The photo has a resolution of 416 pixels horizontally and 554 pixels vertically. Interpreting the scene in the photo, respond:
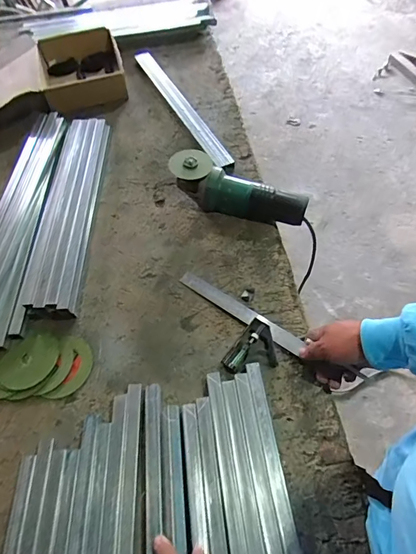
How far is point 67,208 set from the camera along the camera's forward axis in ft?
2.35

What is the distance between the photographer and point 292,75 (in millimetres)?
2243

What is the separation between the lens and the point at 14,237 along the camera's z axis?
0.71 m

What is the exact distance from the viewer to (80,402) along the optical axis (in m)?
0.57

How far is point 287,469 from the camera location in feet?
1.67

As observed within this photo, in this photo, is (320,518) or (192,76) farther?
(192,76)

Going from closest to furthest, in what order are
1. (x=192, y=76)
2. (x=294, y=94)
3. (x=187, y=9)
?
(x=192, y=76) < (x=187, y=9) < (x=294, y=94)

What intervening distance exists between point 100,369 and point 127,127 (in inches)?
24.31

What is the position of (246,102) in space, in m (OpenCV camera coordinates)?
(0.217, -0.985, 2.120)

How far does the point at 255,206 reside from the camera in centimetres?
72.1

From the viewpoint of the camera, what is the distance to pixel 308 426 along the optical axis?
0.53 m

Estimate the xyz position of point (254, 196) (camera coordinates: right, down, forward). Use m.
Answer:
(0.087, -0.152, 0.710)

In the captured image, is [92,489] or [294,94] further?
[294,94]

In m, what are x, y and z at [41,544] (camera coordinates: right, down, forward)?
(-0.203, 0.327, 0.458)

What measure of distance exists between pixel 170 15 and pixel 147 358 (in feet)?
3.72

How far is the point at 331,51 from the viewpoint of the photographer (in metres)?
2.33

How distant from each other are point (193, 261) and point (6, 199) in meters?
0.42

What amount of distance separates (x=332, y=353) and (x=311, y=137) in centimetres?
168.6

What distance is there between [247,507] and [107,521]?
0.18 meters

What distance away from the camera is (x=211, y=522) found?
0.47 metres

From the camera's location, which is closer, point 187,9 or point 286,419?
point 286,419

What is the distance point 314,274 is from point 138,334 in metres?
1.00

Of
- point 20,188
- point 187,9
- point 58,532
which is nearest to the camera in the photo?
point 58,532
